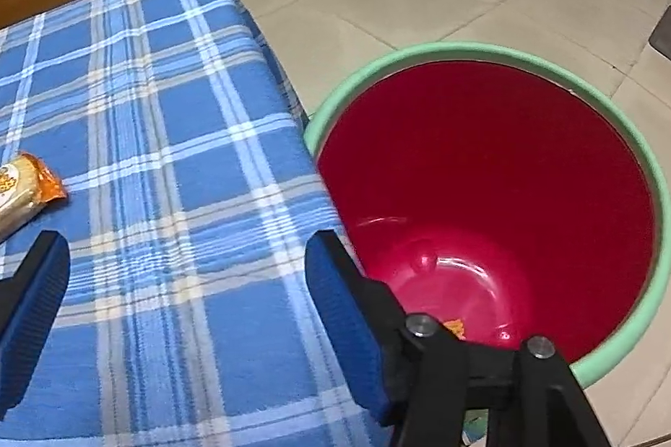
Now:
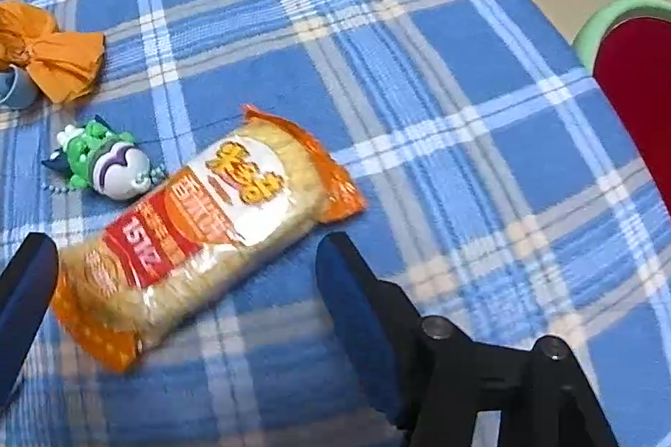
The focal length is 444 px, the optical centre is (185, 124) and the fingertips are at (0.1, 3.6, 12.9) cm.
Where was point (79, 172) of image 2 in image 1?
out of view
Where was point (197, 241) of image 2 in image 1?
out of view
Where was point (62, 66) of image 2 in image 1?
out of view
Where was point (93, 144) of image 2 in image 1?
out of view
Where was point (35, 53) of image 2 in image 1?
out of view
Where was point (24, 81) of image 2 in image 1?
out of view
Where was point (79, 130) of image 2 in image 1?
out of view
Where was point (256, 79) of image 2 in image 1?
[56, 137]
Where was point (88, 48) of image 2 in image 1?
out of view
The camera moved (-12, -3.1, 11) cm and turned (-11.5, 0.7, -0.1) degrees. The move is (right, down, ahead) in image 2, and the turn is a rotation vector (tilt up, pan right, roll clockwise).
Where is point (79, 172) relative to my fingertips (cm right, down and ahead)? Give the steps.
Same point in image 1: out of view, so can't triangulate
Estimated depth ≈ 15.5 cm
Right of the camera = (x - centre x) · depth / focal length = (79 - 185) · 15.5 / 444 = -3.7 cm
Down from the camera = (y - centre y) · depth / focal length = (172 - 124) · 15.5 / 444 = 1.7 cm
Offset = (right, down, depth) - fingertips = (-3.7, 1.7, 15.5) - (0.1, 3.6, 12.9) = (-3.8, -1.9, 2.6) cm
Would closing now pinch that exact spot? no
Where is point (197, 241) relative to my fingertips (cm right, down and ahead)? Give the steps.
Same point in image 1: out of view, so can't triangulate
Estimated depth ≈ 12.2 cm
Right of the camera = (x - centre x) · depth / focal length = (197 - 185) · 12.2 / 444 = 0.3 cm
Down from the camera = (y - centre y) · depth / focal length = (241 - 124) · 12.2 / 444 = 3.2 cm
Offset = (right, down, depth) - fingertips = (0.3, 3.2, 12.2) - (0.1, 3.6, 12.9) = (0.2, -0.4, -0.7) cm
Would closing now pinch that exact spot? yes
